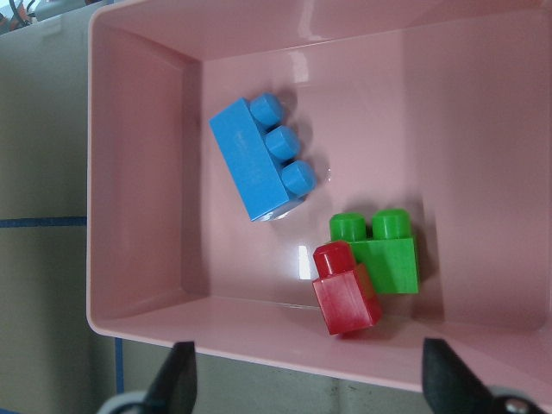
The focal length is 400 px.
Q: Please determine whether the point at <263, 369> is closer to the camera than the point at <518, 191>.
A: Nope.
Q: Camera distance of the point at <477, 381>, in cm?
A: 11.5 cm.
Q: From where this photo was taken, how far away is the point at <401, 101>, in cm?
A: 30.6 cm.
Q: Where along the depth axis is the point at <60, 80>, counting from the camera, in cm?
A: 45.8 cm.
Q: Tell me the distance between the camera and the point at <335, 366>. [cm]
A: 23.0 cm.
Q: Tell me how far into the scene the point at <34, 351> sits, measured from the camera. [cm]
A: 48.0 cm.
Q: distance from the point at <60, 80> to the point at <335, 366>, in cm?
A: 43.2 cm.
